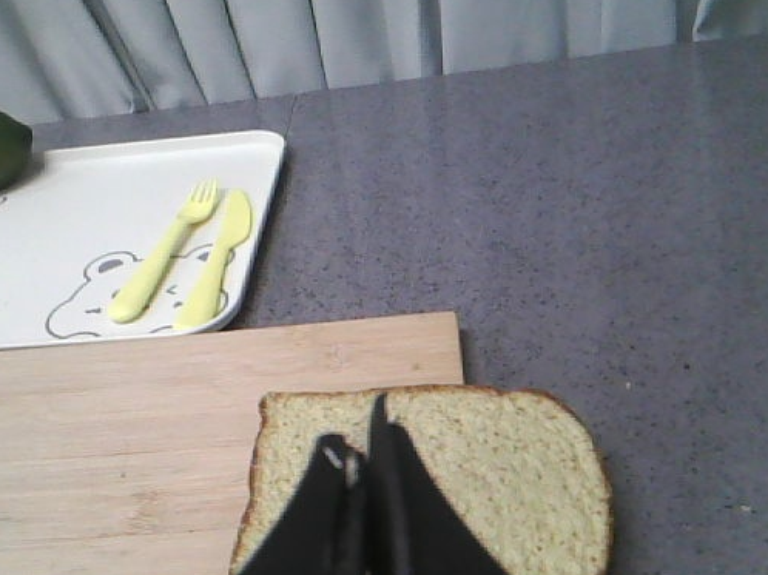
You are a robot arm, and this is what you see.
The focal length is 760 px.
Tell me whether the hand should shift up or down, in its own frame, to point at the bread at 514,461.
down

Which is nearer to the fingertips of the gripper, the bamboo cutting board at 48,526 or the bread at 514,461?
the bread

